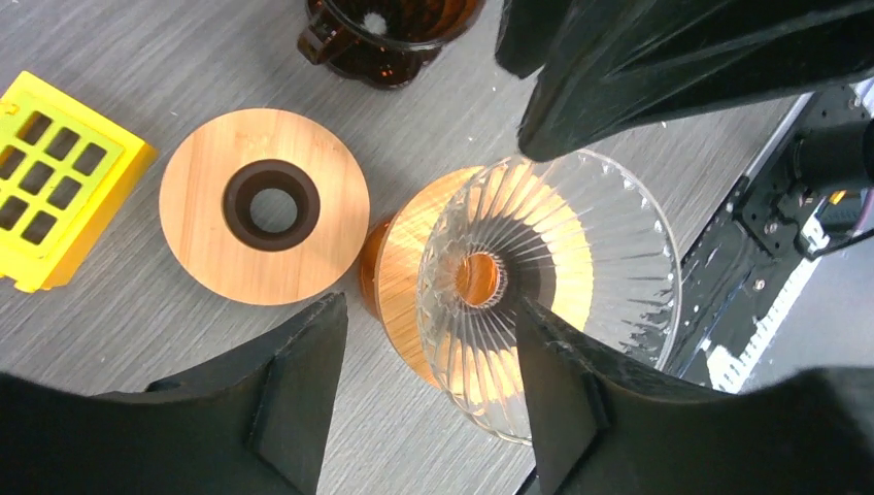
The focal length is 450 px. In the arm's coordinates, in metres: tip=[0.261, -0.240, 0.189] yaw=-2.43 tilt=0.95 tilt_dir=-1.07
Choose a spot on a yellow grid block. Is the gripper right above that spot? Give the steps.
Yellow grid block: at (74, 160)
Going straight down, the gripper lands at: (407, 297)
Error right in the image ~ -0.160 m
Error up in the image ~ 0.070 m
Image right, in the arm's axes = (cos(yaw), sin(yaw)) = (cos(-2.43), sin(-2.43)) = (-0.757, -0.653)
Image up, in the arm's axes = (-sin(yaw), cos(yaw)) = (0.653, -0.757)
Move = error right * image right + error up * image up = -0.160 * (-0.757, -0.653) + 0.070 * (0.653, -0.757) = (0.167, 0.051) m
Target = tip + move = (0.261, -0.240) + (0.167, 0.051) = (0.428, -0.189) m
Length of the move = sqrt(0.167**2 + 0.051**2) = 0.175 m
Lined up (within 0.02 m)? 0.175 >= 0.02, so no
